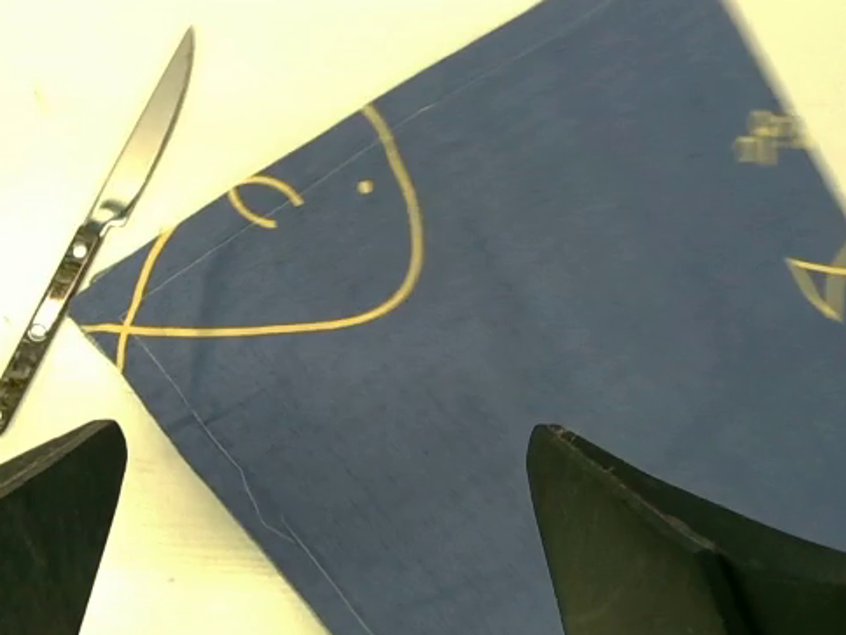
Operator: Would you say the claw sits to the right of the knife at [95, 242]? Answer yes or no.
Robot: Yes
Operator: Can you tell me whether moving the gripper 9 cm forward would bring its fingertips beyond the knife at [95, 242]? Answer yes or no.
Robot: No
